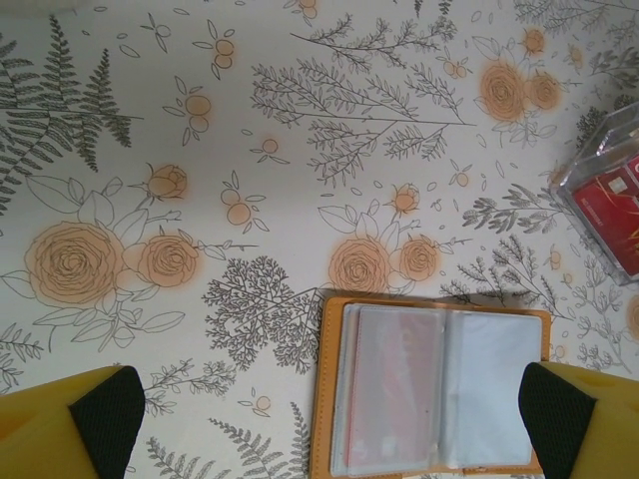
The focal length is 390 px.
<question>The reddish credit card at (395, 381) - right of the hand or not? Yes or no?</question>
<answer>Yes</answer>
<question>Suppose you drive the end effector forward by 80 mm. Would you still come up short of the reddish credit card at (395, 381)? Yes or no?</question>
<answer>Yes</answer>
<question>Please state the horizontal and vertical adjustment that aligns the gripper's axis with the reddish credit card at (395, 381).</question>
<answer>Right by 40 mm / down by 100 mm</answer>
